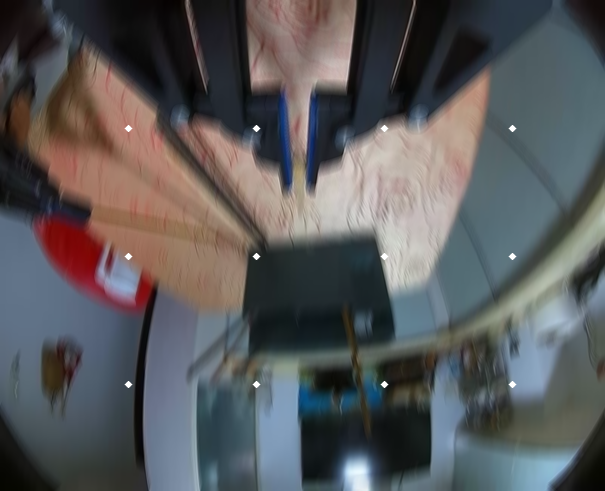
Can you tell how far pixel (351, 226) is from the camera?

34.2 cm

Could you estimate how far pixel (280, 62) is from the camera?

15.5 cm

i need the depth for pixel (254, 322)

34.3 cm

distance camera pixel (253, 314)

31.6 cm

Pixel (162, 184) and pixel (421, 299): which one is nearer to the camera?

pixel (162, 184)

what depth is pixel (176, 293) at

55.5 cm

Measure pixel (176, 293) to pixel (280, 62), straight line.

59.5 cm

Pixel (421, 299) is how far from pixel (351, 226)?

98.3 cm

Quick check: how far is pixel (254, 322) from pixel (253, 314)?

3.6 cm

